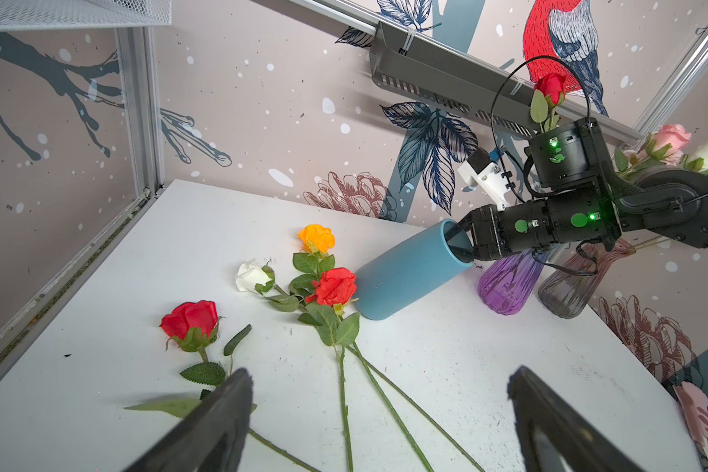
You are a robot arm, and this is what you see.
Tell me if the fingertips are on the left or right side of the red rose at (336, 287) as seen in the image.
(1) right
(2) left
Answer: 1
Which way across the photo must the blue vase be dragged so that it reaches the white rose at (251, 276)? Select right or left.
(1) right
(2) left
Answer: 2
